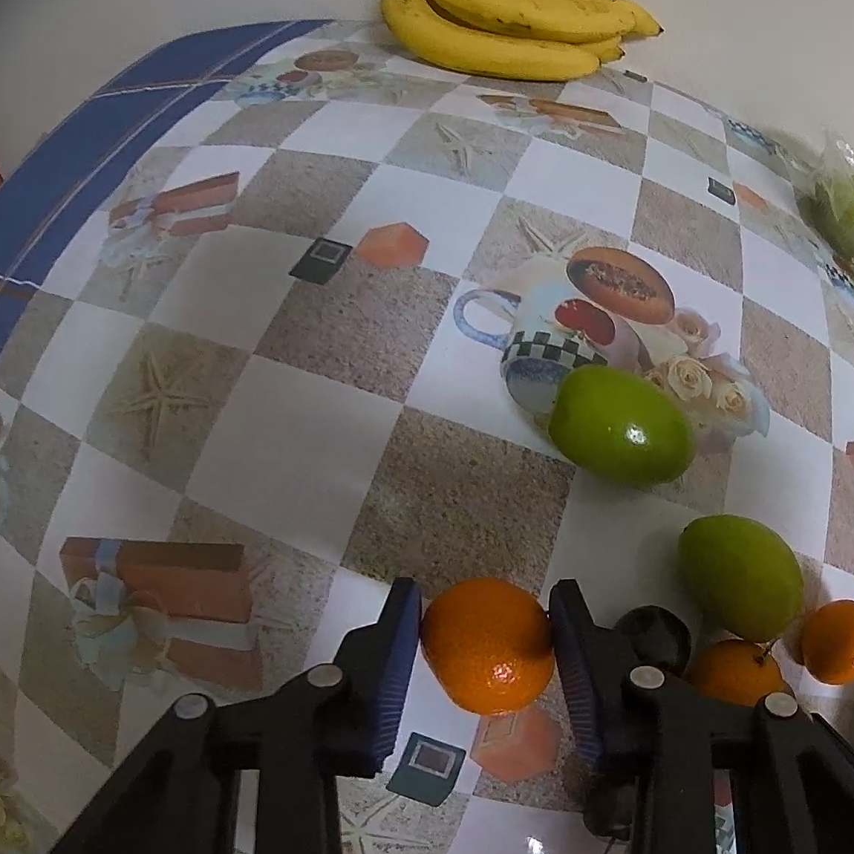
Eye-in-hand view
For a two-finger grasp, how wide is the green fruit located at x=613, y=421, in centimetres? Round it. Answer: roughly 3cm
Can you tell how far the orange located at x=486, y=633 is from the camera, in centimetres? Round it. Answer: roughly 11cm
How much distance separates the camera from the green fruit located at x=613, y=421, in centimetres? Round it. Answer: roughly 14cm
